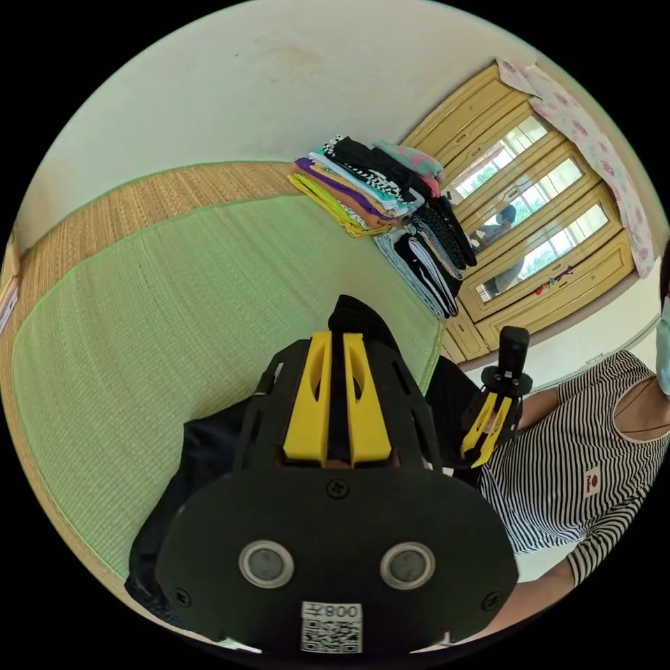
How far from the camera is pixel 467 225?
107.0 cm

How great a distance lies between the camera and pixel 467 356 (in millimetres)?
1668

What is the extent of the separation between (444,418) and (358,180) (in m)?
0.806

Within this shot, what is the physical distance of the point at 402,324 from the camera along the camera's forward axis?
575 mm

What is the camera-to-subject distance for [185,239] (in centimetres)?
31.9

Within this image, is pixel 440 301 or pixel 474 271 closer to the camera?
pixel 440 301

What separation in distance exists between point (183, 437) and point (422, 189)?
1.294 m

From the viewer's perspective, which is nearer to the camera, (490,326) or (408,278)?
(408,278)

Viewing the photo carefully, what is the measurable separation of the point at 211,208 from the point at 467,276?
162.1cm

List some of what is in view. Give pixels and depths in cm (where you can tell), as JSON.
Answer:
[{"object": "green mat", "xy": [174, 279], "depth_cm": 28.6}, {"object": "wooden wardrobe", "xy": [530, 231]}]

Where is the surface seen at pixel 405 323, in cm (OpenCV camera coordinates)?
(21.7, -5.5, 58.9)

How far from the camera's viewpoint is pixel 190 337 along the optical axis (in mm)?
276

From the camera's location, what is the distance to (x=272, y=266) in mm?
413

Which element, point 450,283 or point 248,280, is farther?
point 450,283

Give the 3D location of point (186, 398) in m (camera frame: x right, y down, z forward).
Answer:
(-0.229, 0.087, 0.242)

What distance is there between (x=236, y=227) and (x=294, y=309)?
26.3 cm

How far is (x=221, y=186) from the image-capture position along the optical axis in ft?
1.370

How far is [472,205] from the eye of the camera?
37.96 inches
